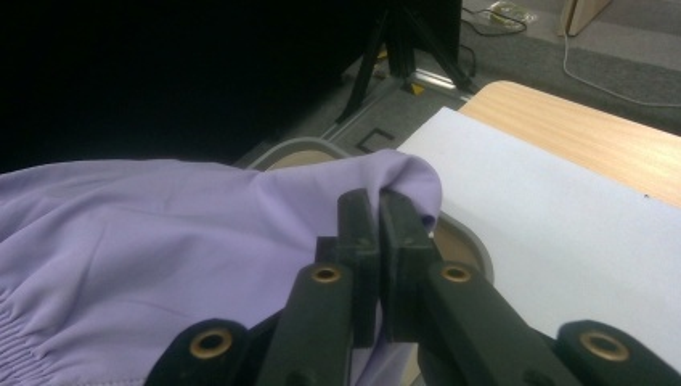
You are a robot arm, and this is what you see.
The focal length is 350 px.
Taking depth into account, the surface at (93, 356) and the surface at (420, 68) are 1.527m apart.
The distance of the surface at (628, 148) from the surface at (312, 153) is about 0.301m.
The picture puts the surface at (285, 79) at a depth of 1.220m.
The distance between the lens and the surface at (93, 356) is 0.164m.
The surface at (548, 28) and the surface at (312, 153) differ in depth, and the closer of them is the surface at (312, 153).
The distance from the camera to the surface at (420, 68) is 1.487m.
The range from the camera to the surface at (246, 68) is 1.080m.
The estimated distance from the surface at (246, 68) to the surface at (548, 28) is 1.281m.
